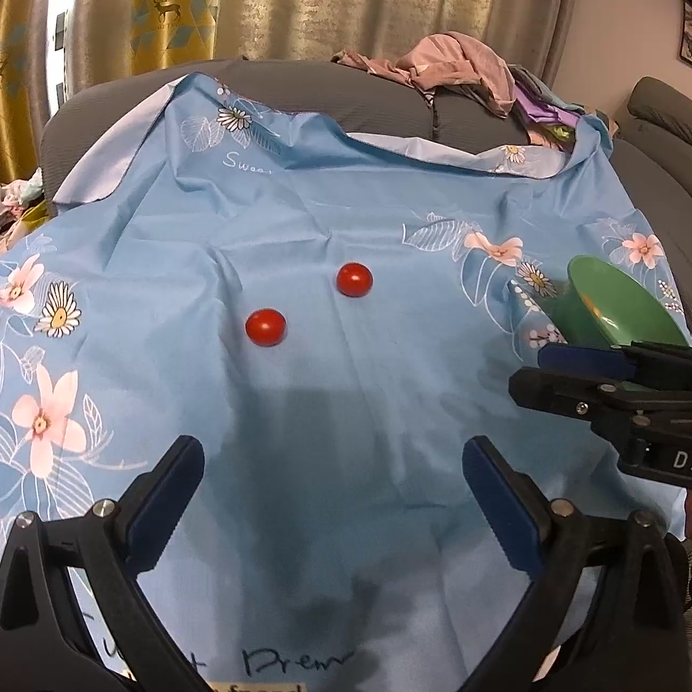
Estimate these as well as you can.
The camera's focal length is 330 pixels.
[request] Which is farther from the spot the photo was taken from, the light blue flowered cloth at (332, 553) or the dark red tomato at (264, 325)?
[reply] The dark red tomato
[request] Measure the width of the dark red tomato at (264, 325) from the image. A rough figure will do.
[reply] 0.03 m
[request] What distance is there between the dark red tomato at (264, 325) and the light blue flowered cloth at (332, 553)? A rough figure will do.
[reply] 0.16 m
